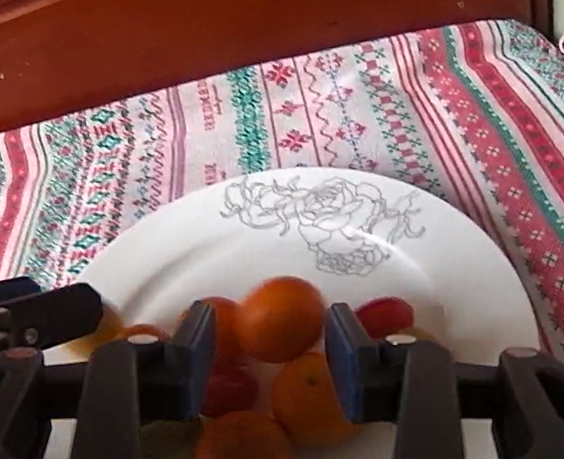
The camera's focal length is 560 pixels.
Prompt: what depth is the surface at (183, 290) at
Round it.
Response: Somewhere near 25 cm.

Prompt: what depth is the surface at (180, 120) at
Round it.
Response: Somewhere near 35 cm.

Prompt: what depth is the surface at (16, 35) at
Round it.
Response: Somewhere near 32 cm.

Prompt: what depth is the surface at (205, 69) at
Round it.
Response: Somewhere near 35 cm.

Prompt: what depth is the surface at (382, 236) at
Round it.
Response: Somewhere near 24 cm.

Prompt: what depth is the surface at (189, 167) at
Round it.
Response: Somewhere near 32 cm.

